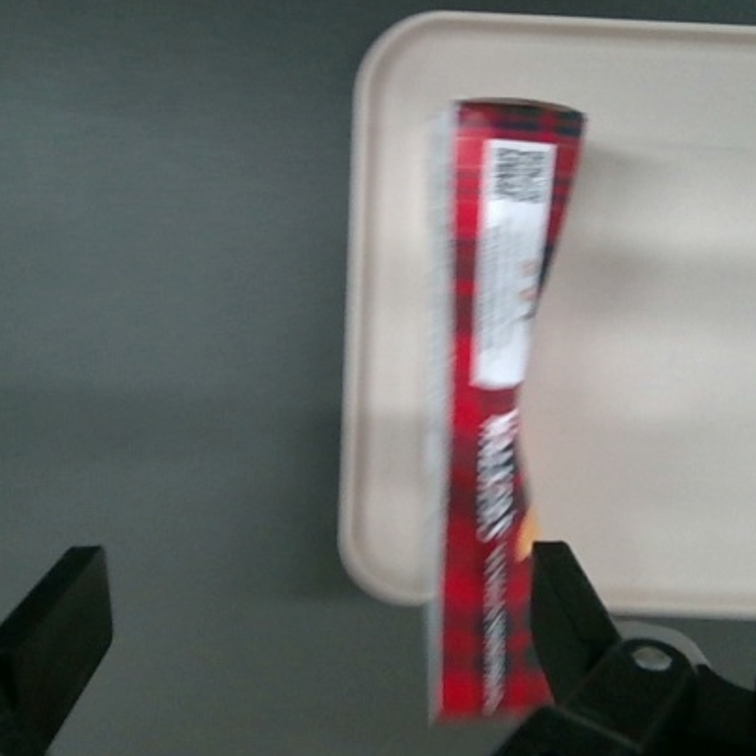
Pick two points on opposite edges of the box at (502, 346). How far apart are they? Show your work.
Real size: about 20.3 cm
Endpoints: (482, 716), (516, 103)
Size in the image = sqrt((516 - 482)^2 + (716 - 103)^2) = 614 px
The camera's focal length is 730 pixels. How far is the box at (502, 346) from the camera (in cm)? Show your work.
Depth = focal length * real size / size in the image = 730 * 20.3 / 614 = 24.1 cm
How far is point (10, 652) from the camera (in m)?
0.113
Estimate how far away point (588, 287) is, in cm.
32.5
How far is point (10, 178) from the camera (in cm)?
31.9
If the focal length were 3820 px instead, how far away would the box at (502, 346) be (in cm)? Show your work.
Depth = focal length * real size / size in the image = 3820 * 20.3 / 614 = 126.3 cm
